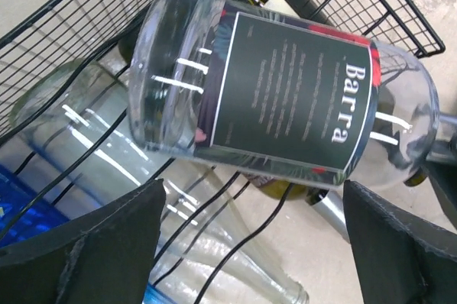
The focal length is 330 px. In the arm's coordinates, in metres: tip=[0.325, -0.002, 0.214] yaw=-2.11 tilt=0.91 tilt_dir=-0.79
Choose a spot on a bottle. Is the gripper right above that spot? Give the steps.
Bottle: at (285, 92)
Spot straight below the gripper: (203, 161)
Offset right in the image: about 0.014 m
Offset up in the image: about 0.043 m
Image right, in the arm's axes = (cos(yaw), sin(yaw)) = (cos(-2.11), sin(-2.11)) = (-0.513, -0.858)
Image up, in the arm's axes = (-sin(yaw), cos(yaw)) = (0.858, -0.513)
Move = offset right * image right + offset up * image up = 0.014 * (-0.513, -0.858) + 0.043 * (0.858, -0.513) = (0.030, -0.034) m
New position = tip + move = (0.325, -0.002) + (0.030, -0.034) = (0.355, -0.036) m
Distance to move = sqrt(0.030^2 + (-0.034)^2) = 0.045 m
Lined up (within 0.02 m)? 0.045 >= 0.02, so no
